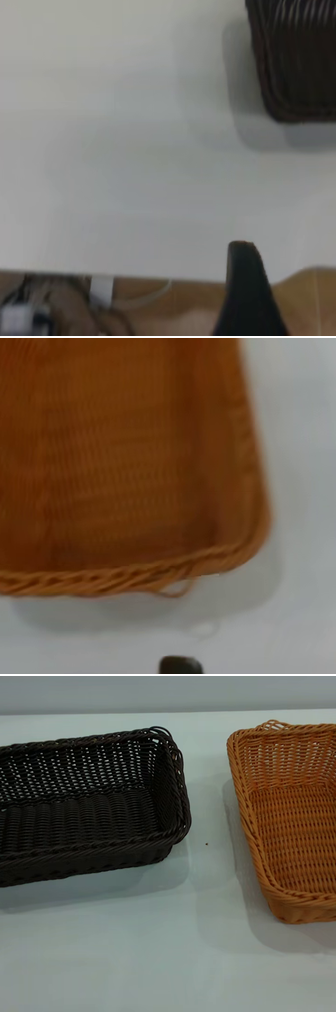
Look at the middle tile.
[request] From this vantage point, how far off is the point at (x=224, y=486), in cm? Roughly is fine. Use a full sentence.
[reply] Measured from the camera, the point at (x=224, y=486) is 48 centimeters away.
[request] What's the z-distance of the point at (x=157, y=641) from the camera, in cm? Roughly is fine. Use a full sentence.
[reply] The z-distance from the camera to the point at (x=157, y=641) is 47 centimeters.
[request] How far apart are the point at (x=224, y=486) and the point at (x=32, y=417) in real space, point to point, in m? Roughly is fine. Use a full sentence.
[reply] Going straight from the point at (x=224, y=486) to the point at (x=32, y=417) covers 0.17 meters.
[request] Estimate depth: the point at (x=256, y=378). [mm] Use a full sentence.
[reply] The point at (x=256, y=378) appears at a camera distance of 544 millimeters.
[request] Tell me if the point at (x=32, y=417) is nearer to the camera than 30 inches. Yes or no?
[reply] Yes
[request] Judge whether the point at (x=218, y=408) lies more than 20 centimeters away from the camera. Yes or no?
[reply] Yes
